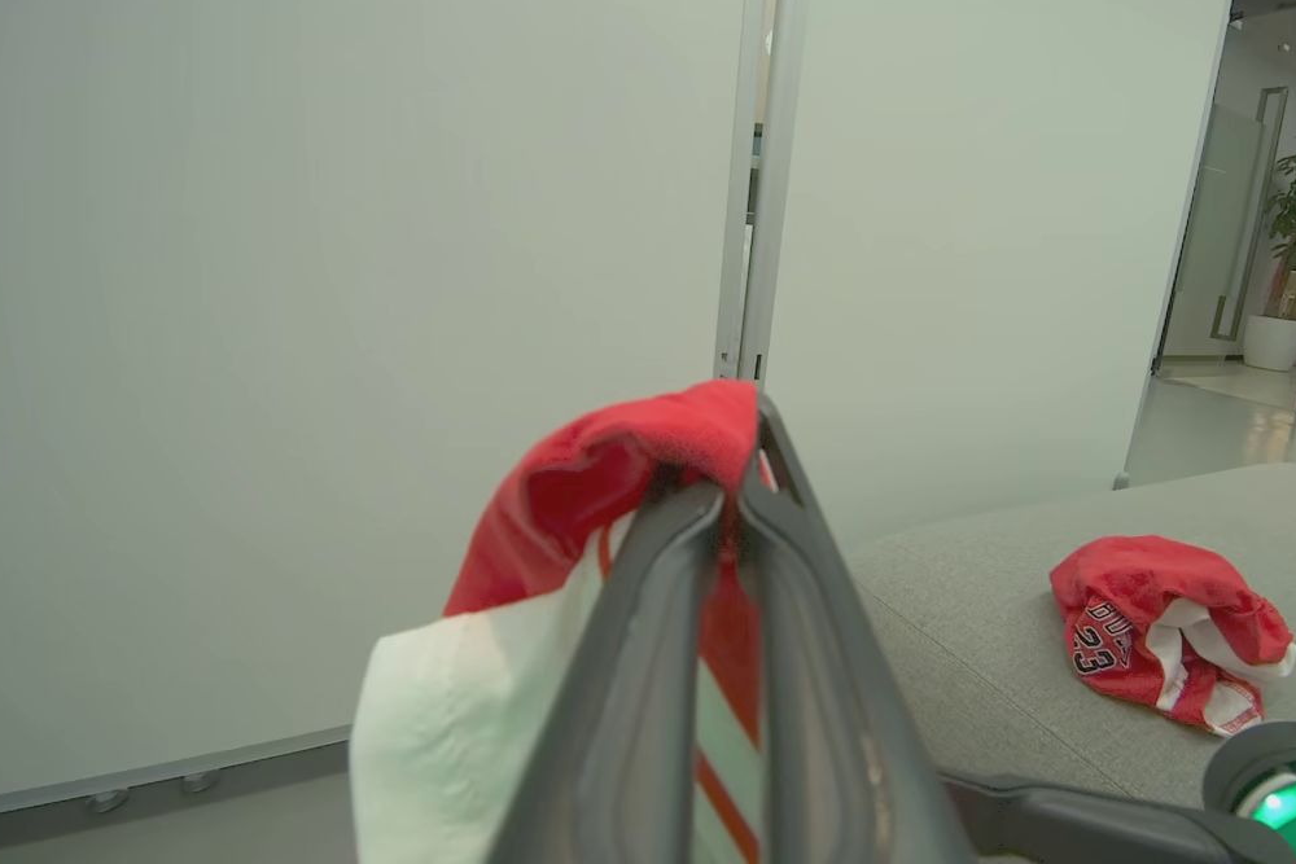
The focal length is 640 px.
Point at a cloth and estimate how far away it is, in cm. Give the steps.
Location: (1177, 635)
Edges: (1140, 701), (1198, 548)
Span in the image = √((1198 − 1140)² + (701 − 548)²) = 164 px
Actual span ≈ 11.6 cm
Distance = focal length × actual span / span in the image = 640 × 11.6 / 164 = 45.3 cm
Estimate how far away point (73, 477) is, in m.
0.54
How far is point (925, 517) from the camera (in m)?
1.09
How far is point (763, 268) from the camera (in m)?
0.83
